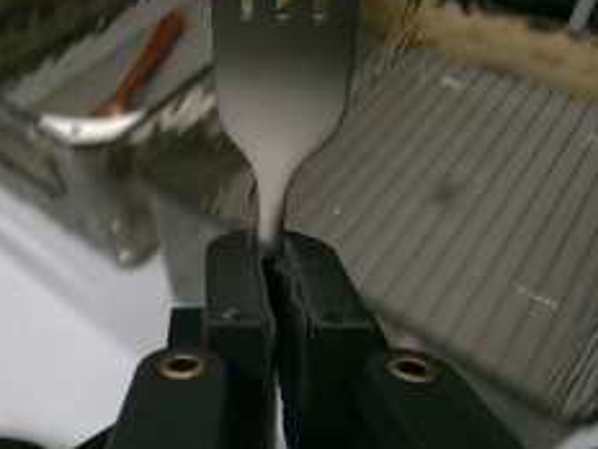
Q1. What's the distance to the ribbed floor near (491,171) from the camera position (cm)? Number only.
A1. 31.0

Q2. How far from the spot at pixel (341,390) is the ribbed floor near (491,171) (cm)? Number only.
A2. 25.6

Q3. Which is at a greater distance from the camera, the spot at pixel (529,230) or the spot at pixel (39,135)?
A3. spot at pixel (529,230)

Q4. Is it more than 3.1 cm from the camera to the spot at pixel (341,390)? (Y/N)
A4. Y

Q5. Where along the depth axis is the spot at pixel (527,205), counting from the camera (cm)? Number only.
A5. 29.5

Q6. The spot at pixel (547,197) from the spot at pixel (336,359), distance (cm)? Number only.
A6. 25.4

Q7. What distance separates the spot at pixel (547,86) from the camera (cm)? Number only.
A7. 35.7

